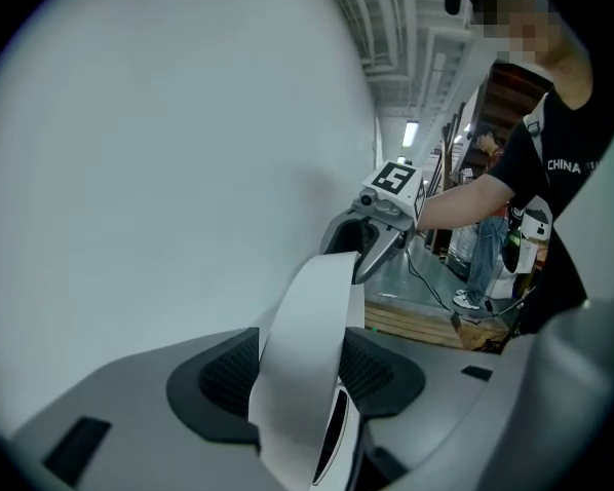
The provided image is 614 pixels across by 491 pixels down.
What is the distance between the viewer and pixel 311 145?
393mm

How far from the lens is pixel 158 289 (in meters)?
0.135

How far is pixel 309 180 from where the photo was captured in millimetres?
416

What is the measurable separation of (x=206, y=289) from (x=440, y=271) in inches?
104.67

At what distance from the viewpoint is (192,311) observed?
0.178m

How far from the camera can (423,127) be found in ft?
7.384

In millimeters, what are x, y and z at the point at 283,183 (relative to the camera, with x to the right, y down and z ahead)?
(-49, -134, 319)

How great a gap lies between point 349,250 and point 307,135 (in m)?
0.327

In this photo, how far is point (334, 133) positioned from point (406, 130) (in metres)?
3.119

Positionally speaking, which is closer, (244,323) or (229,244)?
(229,244)

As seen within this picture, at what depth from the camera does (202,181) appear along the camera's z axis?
0.554 ft

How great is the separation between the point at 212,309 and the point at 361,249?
275 millimetres

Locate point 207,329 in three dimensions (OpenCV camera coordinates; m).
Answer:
(-0.157, 0.133, 0.201)

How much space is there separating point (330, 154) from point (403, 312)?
145.1 cm

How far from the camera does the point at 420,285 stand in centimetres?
155.9

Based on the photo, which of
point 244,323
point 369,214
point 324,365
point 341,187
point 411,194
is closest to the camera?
point 324,365

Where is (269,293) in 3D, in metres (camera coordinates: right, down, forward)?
(-0.085, 0.109, 0.335)

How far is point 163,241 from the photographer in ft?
0.453

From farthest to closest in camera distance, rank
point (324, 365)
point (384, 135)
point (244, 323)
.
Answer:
point (384, 135) → point (244, 323) → point (324, 365)

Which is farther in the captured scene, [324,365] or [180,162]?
[180,162]

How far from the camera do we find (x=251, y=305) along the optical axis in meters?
0.286

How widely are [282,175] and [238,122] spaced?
137mm

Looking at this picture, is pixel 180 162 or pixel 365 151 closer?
pixel 180 162
